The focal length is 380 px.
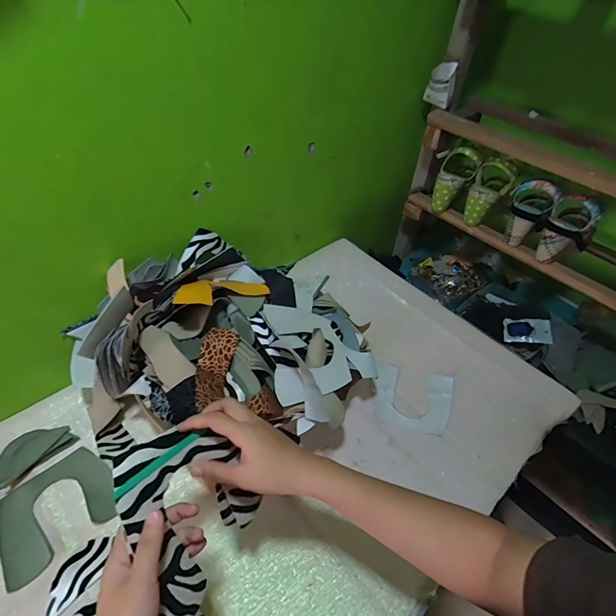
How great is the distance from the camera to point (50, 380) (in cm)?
64.0

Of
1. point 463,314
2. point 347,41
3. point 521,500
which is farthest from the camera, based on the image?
point 521,500

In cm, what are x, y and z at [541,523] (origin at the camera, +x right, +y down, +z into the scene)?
(72.6, 67.0, 117.5)

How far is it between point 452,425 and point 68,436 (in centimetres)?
62.9

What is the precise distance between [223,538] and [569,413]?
2.003 feet

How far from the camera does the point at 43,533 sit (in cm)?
50.5

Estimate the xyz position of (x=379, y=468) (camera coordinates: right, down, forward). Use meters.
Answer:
(0.113, 0.254, 0.598)

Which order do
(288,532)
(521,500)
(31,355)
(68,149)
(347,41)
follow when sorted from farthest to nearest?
(521,500), (347,41), (31,355), (288,532), (68,149)

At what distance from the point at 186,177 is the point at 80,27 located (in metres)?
0.216

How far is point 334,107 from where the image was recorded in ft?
2.377

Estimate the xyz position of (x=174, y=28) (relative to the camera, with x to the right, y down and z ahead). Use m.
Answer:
(-0.163, -0.341, 0.462)

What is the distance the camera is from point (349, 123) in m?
0.790

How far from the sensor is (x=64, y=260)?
0.533 m

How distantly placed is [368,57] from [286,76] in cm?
22.2

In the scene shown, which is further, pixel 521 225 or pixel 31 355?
pixel 521 225

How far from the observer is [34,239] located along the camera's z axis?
0.495m

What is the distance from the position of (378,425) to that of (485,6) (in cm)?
83.1

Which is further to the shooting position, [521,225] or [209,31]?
[521,225]

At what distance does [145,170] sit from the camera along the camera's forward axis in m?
0.540

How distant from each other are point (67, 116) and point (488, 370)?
0.763 m

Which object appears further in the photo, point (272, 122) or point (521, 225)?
point (521, 225)

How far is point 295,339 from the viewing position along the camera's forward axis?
55.1cm

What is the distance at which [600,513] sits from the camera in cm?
96.7
